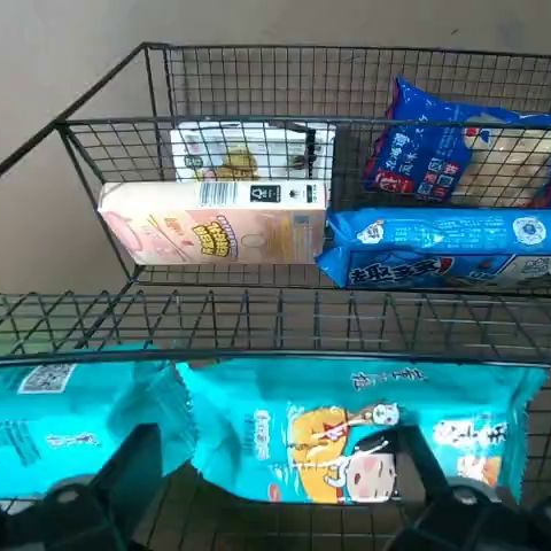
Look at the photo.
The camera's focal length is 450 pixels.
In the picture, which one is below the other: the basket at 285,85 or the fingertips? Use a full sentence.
The fingertips appear below the basket at 285,85 in the picture.

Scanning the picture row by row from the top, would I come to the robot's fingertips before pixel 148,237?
No.

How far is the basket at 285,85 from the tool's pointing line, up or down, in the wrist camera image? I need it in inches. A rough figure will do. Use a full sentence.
Looking through the wrist camera, the vertical separation between the gripper's forward line and the basket at 285,85 is 8 in up.

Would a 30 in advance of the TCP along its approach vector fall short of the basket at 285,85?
no

